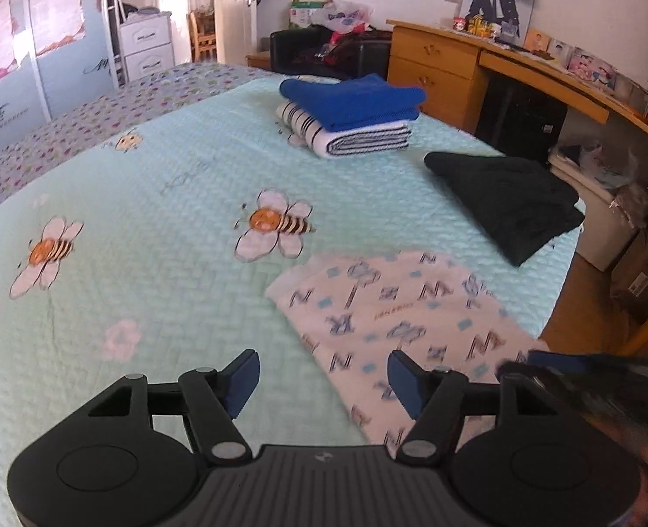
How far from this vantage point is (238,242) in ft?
1.274

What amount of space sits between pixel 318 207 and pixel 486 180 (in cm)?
25.8

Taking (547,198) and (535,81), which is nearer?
(547,198)

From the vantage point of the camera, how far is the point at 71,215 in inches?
17.14

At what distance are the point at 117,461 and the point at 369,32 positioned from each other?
182.2cm

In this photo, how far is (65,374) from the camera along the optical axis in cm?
24.7

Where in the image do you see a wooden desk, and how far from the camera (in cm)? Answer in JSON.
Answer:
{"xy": [481, 65], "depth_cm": 99.9}

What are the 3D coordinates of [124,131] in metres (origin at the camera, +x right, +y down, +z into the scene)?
(-0.517, -0.348, 0.677)

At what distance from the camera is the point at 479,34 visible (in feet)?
3.627

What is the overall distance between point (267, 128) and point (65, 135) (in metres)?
0.734

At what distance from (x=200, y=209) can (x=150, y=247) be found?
3.68 inches

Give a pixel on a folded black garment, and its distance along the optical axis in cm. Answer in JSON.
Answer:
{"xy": [511, 200], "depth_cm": 41.4}

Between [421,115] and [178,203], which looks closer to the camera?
[178,203]

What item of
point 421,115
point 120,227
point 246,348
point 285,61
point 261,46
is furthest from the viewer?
point 261,46

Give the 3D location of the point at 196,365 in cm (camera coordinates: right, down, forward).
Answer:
(-11.9, 9.4, 27.4)

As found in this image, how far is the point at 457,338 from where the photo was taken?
0.272 m

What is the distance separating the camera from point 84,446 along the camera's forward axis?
1.93 inches

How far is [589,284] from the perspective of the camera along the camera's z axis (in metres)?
1.057

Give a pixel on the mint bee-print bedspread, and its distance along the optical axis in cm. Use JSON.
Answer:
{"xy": [163, 226], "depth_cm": 41.2}

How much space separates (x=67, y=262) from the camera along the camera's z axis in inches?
14.15
